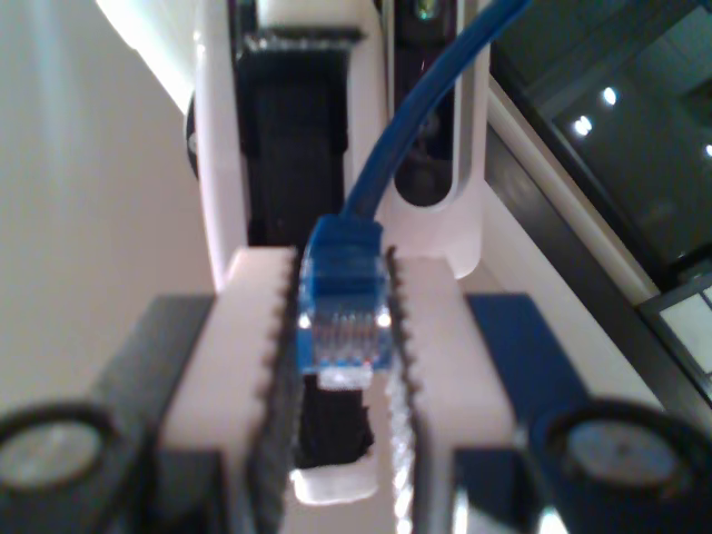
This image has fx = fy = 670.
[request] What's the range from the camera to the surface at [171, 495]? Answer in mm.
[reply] 67 mm.
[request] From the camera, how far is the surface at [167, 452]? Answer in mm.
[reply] 67 mm.
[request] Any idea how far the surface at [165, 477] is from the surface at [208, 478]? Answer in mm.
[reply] 4 mm.
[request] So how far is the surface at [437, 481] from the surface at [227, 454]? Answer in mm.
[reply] 21 mm.
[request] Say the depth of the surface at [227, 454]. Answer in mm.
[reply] 67 mm.
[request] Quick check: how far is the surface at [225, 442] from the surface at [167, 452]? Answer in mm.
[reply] 6 mm.
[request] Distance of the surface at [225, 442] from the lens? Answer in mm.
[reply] 68 mm.
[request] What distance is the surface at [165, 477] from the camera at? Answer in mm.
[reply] 68 mm.
